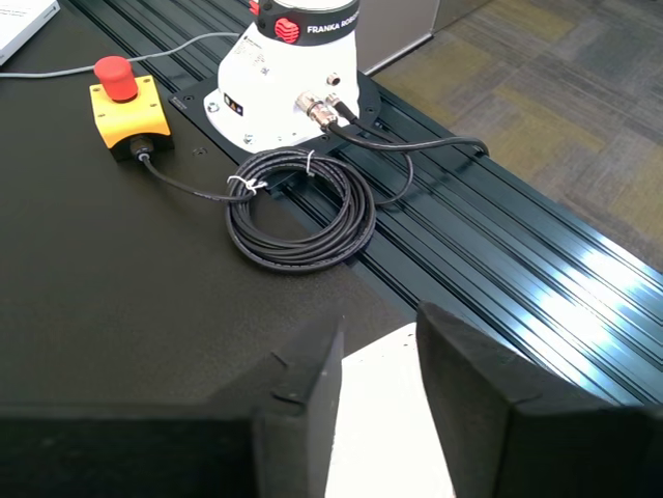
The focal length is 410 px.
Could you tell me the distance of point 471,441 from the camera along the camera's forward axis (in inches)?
2.79

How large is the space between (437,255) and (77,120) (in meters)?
0.484

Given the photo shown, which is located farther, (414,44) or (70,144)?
(414,44)

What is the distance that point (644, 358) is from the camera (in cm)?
39.8

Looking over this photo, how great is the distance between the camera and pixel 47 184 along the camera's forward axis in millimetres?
458

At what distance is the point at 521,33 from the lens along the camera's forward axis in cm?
227.7

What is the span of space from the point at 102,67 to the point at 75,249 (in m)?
0.199

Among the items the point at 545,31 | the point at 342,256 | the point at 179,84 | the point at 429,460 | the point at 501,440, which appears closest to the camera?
the point at 501,440

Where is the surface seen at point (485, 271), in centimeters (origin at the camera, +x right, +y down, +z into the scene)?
(15.7, 2.3, 44.1)

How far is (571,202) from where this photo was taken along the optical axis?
159.8cm

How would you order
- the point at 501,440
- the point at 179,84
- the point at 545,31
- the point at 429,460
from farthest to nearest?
the point at 545,31
the point at 179,84
the point at 429,460
the point at 501,440

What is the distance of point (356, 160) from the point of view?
0.517m

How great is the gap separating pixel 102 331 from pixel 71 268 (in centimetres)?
8.2

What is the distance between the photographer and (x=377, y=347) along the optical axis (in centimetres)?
38.1

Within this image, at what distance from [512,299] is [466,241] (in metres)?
0.081

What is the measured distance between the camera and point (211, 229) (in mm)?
440

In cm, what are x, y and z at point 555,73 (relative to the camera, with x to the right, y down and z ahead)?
(111.4, -91.9, 208.1)

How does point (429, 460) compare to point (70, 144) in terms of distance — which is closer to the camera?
point (429, 460)

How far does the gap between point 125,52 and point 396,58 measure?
1703 mm

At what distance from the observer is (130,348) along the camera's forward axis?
365 mm

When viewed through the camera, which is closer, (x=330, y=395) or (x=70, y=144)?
(x=330, y=395)

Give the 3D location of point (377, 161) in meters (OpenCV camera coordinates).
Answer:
(0.046, -0.113, 0.517)

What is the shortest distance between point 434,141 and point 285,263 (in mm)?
225
